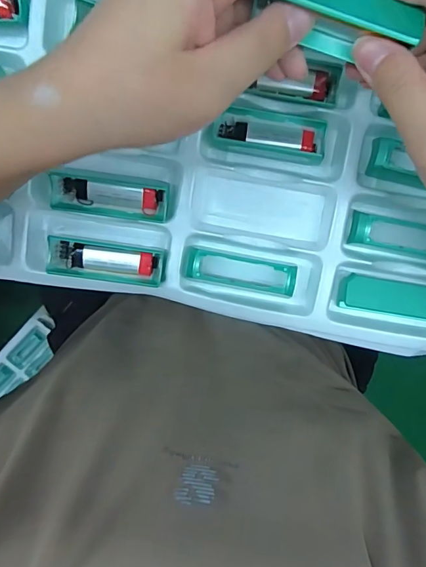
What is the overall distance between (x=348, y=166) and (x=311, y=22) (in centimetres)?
11.9

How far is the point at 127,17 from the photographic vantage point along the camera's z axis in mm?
175

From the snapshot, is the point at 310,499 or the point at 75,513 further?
the point at 310,499

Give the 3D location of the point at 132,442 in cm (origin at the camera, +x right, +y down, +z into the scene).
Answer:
(-4.2, 8.6, 24.4)

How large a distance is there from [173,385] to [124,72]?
0.192m

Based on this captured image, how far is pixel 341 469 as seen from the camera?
26.4 centimetres

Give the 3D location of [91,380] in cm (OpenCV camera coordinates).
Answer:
(-7.4, 6.1, 28.4)

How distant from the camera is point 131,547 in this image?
7.71 inches

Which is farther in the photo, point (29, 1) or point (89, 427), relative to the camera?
point (29, 1)

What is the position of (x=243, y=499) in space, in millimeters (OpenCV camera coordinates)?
(18, 114, 232)

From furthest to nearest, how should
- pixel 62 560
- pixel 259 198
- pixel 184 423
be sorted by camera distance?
pixel 259 198 > pixel 184 423 > pixel 62 560

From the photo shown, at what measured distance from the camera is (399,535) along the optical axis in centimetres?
23.1

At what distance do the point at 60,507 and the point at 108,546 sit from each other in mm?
28

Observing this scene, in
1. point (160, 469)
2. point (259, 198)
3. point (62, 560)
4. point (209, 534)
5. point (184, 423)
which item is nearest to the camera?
point (62, 560)

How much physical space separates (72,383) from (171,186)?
15.1 centimetres

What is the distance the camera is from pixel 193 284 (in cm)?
32.8

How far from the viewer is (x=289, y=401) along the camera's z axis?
316mm

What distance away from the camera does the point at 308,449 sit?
275mm

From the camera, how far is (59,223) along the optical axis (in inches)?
13.29

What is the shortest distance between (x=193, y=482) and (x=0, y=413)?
0.458ft

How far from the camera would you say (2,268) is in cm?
33.2

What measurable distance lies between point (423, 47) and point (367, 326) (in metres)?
0.197
